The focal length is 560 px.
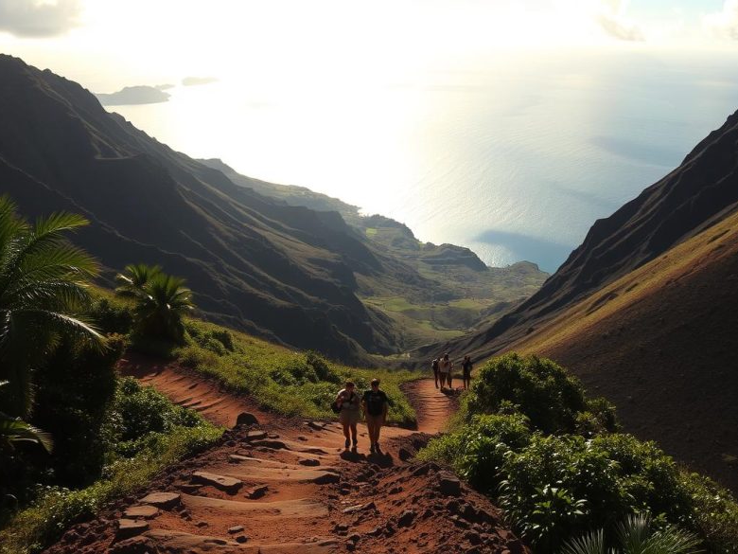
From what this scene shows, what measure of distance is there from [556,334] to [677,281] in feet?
62.5

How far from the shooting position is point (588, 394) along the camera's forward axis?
5109 cm

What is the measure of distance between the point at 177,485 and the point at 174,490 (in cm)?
16

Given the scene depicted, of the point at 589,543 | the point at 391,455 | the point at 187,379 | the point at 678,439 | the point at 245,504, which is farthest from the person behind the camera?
the point at 678,439

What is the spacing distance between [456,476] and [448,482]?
21.9 inches

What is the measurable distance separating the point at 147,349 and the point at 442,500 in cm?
1600

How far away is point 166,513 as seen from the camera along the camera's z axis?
27.7 ft

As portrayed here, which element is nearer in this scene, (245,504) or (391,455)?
(245,504)

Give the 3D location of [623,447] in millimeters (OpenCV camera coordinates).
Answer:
(4350, 2916, 9360)

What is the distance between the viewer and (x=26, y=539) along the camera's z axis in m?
8.55

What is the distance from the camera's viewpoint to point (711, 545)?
8.01 meters

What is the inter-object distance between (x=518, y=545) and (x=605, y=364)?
53.2m

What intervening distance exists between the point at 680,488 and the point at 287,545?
6238 mm

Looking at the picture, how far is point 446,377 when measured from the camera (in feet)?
98.4

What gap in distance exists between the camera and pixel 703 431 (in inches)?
1717

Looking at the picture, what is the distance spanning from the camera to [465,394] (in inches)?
824

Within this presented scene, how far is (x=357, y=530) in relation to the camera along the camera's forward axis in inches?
313

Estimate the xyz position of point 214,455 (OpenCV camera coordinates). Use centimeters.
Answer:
(-300, 349, 1117)

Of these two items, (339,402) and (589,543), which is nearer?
(589,543)

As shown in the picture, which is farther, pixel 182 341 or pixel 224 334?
pixel 224 334

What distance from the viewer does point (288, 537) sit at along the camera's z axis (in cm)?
802

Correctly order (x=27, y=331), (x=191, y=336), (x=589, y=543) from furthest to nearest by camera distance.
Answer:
1. (x=191, y=336)
2. (x=27, y=331)
3. (x=589, y=543)

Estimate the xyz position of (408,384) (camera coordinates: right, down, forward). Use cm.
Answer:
(218, 586, 3069)
